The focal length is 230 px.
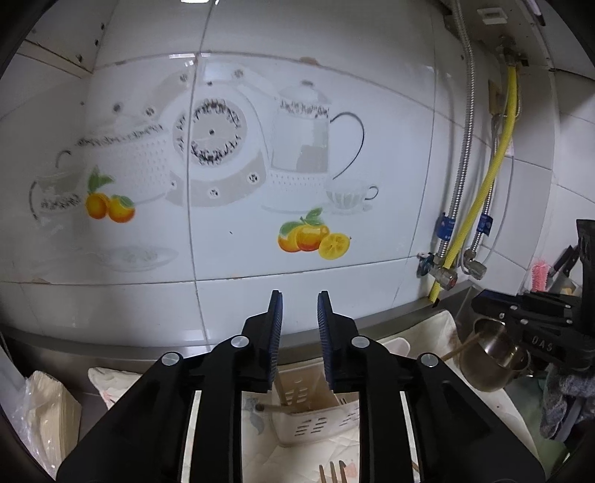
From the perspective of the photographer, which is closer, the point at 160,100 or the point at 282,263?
the point at 160,100

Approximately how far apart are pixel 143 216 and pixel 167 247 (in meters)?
0.043

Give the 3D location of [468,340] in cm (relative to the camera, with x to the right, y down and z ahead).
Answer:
(36.8, 21.9, 36.2)

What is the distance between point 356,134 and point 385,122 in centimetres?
5.1

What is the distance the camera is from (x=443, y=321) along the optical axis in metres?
0.452

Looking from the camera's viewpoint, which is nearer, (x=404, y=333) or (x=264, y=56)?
(x=264, y=56)

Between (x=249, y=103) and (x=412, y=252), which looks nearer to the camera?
(x=249, y=103)

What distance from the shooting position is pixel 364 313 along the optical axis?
1.244 feet

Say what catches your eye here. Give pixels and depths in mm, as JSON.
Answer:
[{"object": "cream slotted utensil holder", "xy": [316, 420], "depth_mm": 198}, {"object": "wooden chopstick", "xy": [281, 390], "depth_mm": 210}]

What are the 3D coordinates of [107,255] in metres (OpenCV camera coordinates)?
(-0.219, 0.018, 0.193)

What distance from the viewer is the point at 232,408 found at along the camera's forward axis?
0.046m

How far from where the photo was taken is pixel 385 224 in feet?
1.033

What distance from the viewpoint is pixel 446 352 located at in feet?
1.351

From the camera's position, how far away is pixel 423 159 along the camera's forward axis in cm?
29.7

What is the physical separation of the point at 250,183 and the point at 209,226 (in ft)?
0.206

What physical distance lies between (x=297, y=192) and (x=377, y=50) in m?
0.222

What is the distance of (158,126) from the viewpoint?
6.67 inches

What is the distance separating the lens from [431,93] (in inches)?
10.09
